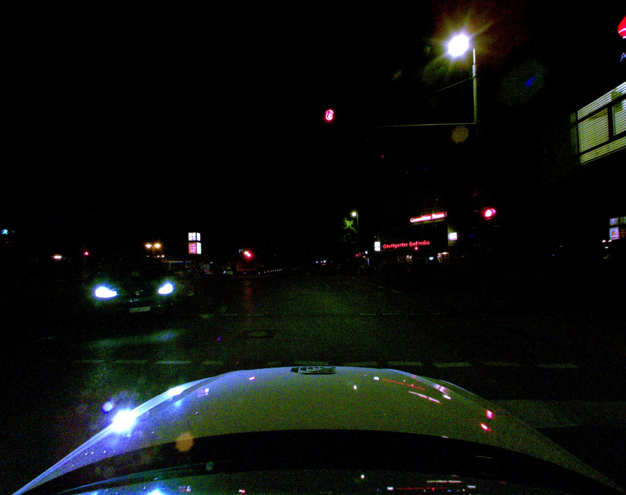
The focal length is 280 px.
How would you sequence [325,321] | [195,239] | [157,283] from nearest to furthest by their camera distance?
[325,321] → [157,283] → [195,239]

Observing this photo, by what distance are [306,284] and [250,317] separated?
13019mm

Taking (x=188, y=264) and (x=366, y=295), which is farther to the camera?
(x=188, y=264)

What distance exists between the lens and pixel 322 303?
10599mm

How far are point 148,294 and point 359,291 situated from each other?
995 cm

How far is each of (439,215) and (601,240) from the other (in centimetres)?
2025

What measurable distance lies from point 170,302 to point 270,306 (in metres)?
3.24

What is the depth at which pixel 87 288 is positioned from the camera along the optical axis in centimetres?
2161

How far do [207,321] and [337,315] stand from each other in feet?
11.9

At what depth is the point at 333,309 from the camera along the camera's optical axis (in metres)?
9.09

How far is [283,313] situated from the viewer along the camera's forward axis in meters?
8.45

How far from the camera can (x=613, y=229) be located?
13.6 metres

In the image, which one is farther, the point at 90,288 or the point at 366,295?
the point at 90,288

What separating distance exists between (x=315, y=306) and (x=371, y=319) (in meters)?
2.82

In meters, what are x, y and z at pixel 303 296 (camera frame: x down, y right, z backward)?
(2.26, -0.42, -12.84)

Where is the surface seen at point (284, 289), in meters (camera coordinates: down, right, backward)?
(2.51, -1.74, -16.71)

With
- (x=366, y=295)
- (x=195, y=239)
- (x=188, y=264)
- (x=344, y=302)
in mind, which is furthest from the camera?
(x=188, y=264)

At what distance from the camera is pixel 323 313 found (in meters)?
8.24

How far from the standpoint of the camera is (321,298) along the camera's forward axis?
11.9 m

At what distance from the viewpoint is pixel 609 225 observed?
1371 centimetres

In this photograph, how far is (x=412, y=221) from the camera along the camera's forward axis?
36523 mm

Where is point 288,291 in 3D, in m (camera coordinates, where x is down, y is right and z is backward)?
(2.46, -1.40, -15.76)

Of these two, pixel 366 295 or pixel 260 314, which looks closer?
pixel 260 314
